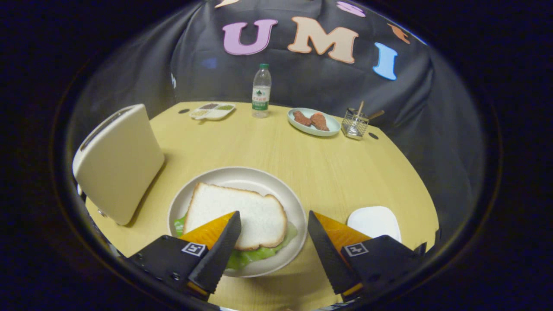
far object the spot at pixel (x=348, y=158) vs the spot at pixel (x=180, y=190): The spot at pixel (x=348, y=158).
distance camera to the spot at pixel (x=269, y=145): 0.373 metres.
the spot at pixel (x=370, y=205) depth from viewpoint: 0.251 metres.
d(the spot at pixel (x=357, y=119), the spot at pixel (x=180, y=190)): 0.603 metres.
sensor-to-spot at pixel (x=319, y=102) distance: 0.723 metres.
camera-to-spot at pixel (x=183, y=172) distance: 0.250 metres.
